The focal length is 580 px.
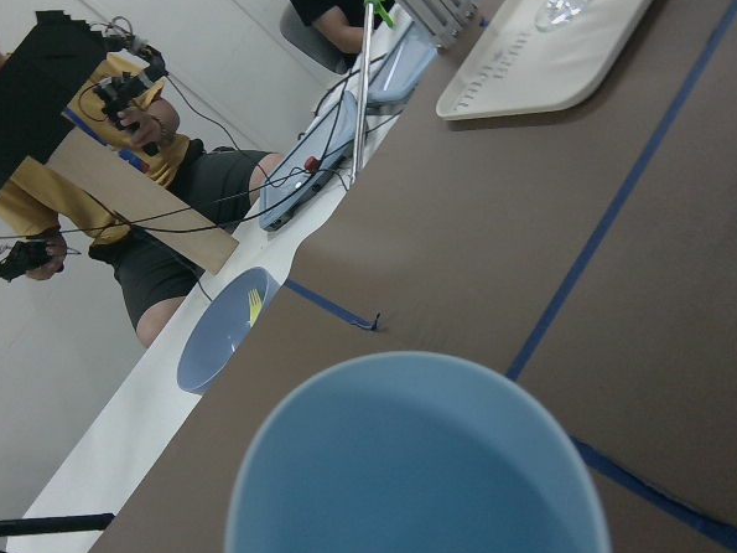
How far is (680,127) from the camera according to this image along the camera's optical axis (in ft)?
1.25

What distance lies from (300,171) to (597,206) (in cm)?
76.6

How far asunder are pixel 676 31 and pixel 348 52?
1.55 meters

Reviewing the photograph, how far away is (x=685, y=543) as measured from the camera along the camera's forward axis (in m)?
0.24

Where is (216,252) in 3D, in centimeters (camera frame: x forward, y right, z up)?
(124.9, -33.0, 5.2)

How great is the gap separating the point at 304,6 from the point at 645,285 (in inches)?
68.36

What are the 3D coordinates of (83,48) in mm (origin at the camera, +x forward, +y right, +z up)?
(1074, -533, 426)

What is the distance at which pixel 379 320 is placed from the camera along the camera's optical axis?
0.51 m

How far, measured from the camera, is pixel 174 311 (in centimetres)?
135.3

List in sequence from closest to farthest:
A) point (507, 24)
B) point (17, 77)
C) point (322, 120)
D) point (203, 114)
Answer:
point (507, 24) → point (17, 77) → point (322, 120) → point (203, 114)

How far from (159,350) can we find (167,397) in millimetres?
220

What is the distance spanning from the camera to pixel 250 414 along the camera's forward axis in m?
0.58

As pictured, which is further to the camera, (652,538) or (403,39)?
(403,39)

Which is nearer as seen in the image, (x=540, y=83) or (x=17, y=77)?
(x=540, y=83)

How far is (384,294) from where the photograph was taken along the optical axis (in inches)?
20.80

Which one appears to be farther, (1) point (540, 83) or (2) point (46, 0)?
(2) point (46, 0)

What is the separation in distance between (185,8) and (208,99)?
1.176 feet

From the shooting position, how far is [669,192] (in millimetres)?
357

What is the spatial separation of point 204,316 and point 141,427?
1.099 ft

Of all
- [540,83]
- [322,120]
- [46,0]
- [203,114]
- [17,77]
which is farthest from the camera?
[203,114]

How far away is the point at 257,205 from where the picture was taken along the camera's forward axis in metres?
1.30

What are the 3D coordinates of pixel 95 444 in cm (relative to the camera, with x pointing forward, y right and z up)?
(118.1, -55.7, -34.4)

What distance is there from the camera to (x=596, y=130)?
0.44 meters
